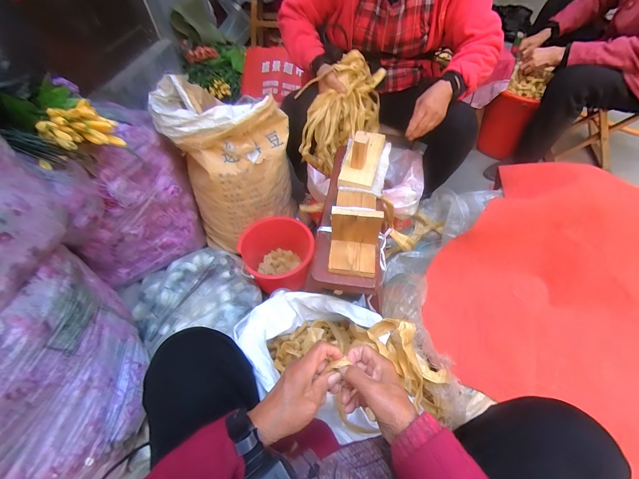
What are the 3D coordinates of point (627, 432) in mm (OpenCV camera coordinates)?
(746, 469, 675)

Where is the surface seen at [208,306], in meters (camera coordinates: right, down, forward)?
(-0.281, 0.170, 0.706)

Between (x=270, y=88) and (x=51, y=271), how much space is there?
1.367m

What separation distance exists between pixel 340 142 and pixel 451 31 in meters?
0.438

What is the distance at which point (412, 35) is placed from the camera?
0.789 m

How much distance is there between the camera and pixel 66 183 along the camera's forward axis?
1.695 feet

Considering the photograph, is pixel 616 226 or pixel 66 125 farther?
pixel 616 226

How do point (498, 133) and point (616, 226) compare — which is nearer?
point (616, 226)

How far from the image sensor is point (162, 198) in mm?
730

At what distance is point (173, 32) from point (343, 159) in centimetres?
156.2

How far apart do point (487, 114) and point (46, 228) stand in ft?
4.972

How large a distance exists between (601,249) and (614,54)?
620 millimetres

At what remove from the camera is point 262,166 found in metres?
0.776

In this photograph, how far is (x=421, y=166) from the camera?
908 mm

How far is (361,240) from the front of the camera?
507 mm

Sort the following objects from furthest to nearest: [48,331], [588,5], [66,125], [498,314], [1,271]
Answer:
1. [588,5]
2. [498,314]
3. [66,125]
4. [48,331]
5. [1,271]

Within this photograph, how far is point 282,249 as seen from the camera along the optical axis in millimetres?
988

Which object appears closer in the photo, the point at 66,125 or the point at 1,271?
the point at 1,271

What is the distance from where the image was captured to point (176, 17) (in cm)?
137.7

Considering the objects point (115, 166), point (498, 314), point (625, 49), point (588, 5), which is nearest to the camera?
point (115, 166)

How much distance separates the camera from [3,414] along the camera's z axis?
0.371m

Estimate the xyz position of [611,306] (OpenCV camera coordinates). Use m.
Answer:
(0.862, 0.199, 0.825)

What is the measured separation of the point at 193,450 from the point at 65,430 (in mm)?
312
